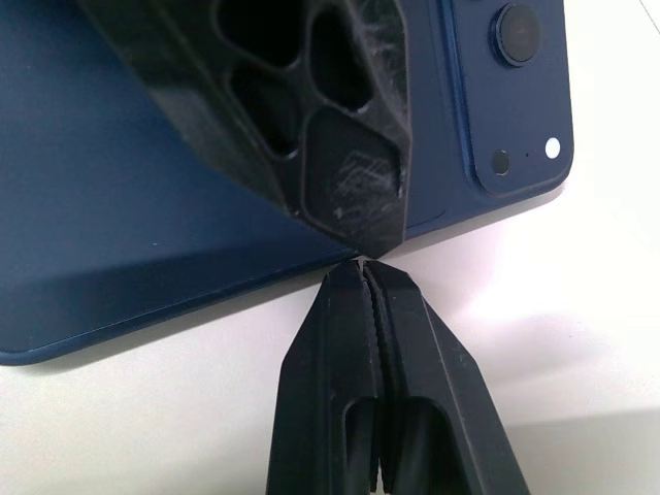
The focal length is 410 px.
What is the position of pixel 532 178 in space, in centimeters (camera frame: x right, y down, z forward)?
(6.4, -2.1, 12.5)

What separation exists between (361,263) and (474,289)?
0.04 meters

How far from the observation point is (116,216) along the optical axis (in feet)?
0.27

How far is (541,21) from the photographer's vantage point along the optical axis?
0.12 metres

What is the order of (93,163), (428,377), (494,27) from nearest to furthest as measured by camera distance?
(428,377) < (93,163) < (494,27)

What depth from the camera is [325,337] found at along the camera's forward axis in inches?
2.58

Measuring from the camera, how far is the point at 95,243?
82 mm

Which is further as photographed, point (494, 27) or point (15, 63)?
point (494, 27)

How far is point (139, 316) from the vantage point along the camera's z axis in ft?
0.28

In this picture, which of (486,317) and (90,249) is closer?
(90,249)

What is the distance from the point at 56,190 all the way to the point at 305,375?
61mm

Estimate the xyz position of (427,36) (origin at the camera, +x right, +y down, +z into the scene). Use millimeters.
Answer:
(28, -58, 112)

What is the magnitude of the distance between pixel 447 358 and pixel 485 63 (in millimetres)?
91

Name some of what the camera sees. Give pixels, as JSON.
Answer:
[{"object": "phone", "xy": [154, 196]}]

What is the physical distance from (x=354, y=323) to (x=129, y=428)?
0.186 feet

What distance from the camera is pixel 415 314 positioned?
7.0cm

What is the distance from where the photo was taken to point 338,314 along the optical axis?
0.231ft

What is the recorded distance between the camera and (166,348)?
0.09 metres
